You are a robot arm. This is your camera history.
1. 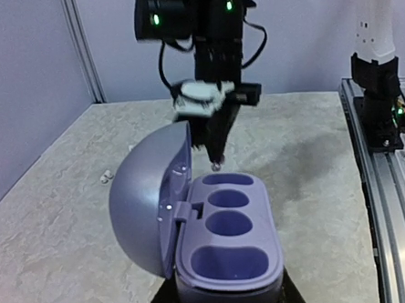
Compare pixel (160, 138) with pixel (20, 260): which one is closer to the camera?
Pixel (160, 138).
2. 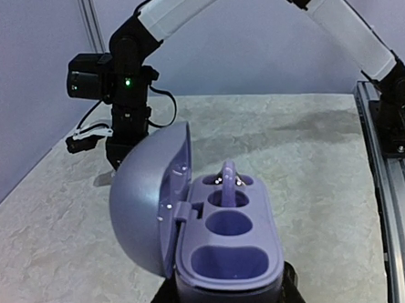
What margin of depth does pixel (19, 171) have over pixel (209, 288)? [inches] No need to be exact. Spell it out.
Twenty-three inches.
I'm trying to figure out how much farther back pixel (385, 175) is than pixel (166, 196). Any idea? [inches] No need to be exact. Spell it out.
Fourteen inches.
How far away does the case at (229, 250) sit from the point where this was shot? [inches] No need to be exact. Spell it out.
Three inches.
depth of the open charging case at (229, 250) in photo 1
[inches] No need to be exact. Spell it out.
Three inches.
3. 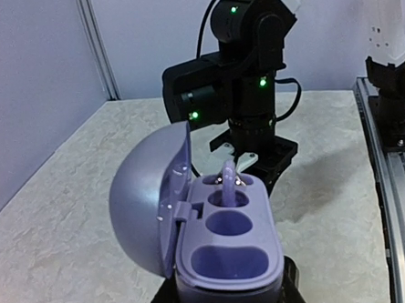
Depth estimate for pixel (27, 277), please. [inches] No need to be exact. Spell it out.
Sixteen inches.
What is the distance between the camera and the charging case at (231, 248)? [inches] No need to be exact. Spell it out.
Three inches.
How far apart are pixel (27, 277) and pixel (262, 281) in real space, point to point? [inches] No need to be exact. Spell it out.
Nineteen inches.
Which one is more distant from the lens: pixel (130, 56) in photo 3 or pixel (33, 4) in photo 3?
Pixel (130, 56) in photo 3.
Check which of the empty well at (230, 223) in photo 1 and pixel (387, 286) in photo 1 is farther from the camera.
Pixel (387, 286) in photo 1.
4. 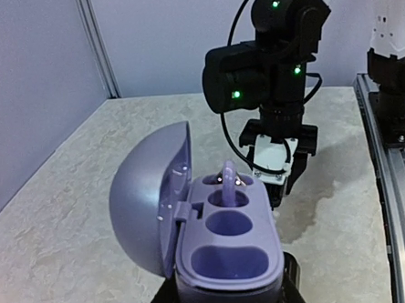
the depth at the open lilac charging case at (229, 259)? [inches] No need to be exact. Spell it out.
Three inches.
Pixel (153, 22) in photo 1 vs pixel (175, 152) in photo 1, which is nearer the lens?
Pixel (175, 152) in photo 1.
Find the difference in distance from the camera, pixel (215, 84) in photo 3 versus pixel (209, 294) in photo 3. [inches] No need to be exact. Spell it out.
Ten inches.
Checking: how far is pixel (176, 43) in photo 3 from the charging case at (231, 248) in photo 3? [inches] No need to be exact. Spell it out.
Thirty-two inches.
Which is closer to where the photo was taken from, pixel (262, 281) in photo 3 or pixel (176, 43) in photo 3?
Pixel (262, 281) in photo 3.
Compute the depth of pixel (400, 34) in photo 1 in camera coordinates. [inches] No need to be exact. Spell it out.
Twenty-four inches.
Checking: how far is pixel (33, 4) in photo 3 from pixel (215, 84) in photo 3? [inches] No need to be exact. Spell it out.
Twenty-four inches.
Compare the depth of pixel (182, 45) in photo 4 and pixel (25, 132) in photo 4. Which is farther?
Pixel (182, 45) in photo 4.
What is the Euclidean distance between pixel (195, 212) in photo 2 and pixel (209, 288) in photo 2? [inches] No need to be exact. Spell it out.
One inch.
